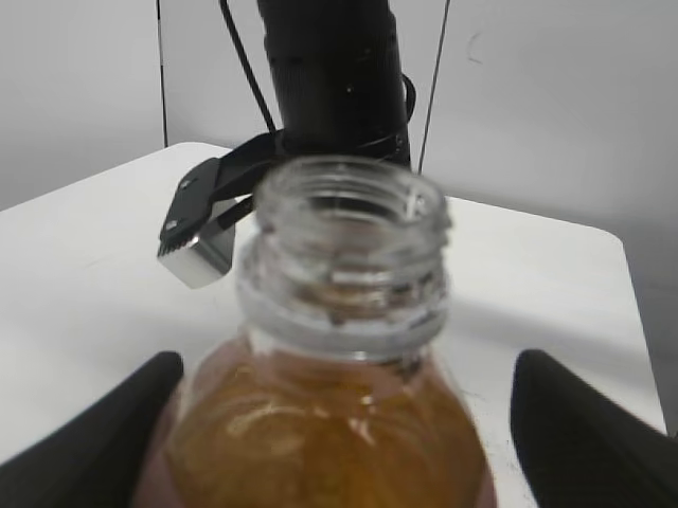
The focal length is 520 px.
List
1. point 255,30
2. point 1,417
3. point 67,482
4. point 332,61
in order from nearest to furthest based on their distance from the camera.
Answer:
point 67,482
point 332,61
point 1,417
point 255,30

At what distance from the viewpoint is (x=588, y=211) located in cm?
61.9

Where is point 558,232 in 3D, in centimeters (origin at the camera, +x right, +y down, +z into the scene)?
(24.7, -0.5, 58.8)

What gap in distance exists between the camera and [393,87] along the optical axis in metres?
0.22

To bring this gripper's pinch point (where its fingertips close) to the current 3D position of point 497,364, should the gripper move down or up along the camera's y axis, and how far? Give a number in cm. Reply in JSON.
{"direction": "down", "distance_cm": 5.6}

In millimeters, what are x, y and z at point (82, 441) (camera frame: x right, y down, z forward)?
(-40, 32, 83)

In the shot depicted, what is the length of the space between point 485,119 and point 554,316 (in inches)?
10.93

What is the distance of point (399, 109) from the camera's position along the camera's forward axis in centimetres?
22.8

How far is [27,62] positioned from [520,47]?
0.55m

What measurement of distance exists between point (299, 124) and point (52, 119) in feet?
1.73

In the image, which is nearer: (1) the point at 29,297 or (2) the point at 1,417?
(2) the point at 1,417

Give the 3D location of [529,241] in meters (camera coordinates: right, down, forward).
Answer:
(0.203, 0.005, 0.560)

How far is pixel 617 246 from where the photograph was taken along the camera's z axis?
571 mm

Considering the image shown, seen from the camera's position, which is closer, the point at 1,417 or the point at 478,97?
the point at 1,417

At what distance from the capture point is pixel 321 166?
0.736 feet

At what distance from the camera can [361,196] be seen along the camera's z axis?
0.22m

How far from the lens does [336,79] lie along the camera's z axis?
0.21 metres

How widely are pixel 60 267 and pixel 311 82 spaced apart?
32.8 cm

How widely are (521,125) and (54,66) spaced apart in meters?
0.55

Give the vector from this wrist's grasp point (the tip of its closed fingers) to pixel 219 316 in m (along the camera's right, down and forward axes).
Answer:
(-0.093, 0.026, 0.277)

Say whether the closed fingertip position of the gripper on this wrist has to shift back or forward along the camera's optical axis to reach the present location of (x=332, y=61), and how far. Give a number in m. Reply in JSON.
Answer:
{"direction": "forward", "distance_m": 0.085}

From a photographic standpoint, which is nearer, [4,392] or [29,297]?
[4,392]

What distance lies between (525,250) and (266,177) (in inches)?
15.03

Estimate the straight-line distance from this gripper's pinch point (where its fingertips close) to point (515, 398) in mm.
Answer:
38

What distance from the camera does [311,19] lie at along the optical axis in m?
0.20

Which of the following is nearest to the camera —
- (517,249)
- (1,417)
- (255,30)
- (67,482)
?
(67,482)

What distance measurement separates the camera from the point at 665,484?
0.233ft
